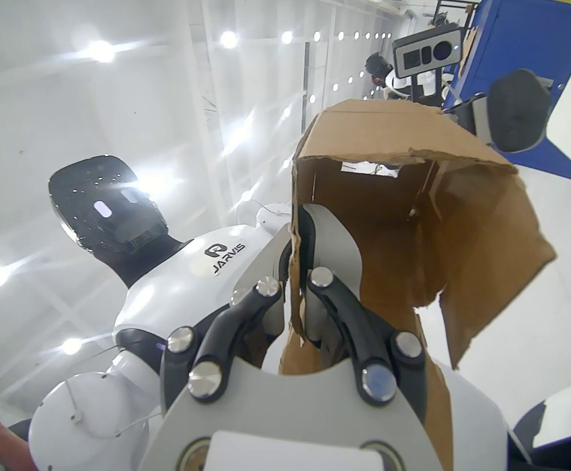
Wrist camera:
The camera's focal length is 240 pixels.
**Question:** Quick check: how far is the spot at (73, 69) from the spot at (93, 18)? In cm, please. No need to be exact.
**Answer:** Somewhere around 67 cm.

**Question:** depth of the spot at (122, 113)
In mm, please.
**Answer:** Approximately 3078 mm.

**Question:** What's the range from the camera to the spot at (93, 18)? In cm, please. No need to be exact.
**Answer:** Estimated at 250 cm.

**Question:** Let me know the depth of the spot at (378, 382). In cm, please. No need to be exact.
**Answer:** Maybe 6 cm.

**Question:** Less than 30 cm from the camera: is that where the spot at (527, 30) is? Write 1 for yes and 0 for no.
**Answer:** 0

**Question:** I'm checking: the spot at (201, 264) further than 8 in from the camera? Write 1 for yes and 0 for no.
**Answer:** 1

